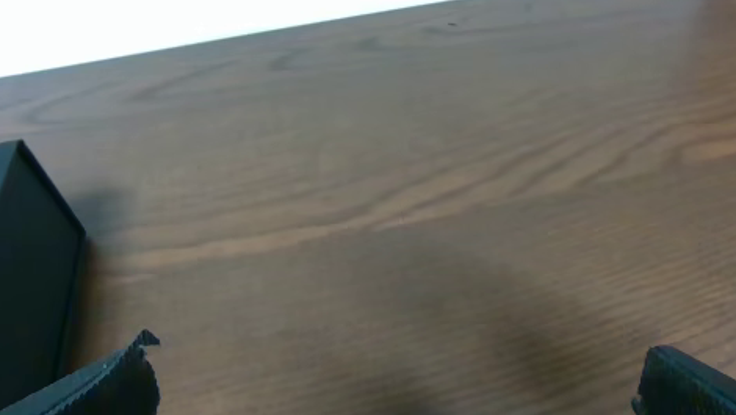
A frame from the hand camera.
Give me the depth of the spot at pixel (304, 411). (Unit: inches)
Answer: 9.7 in.
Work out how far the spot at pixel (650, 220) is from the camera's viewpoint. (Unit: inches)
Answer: 12.1 in.
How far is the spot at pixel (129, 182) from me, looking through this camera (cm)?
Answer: 40.0 cm.
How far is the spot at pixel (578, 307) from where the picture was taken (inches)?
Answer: 10.6 in.
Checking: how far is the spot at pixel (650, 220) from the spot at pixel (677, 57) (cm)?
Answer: 22.6 cm.
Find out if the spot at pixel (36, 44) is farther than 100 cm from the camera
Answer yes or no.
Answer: No.
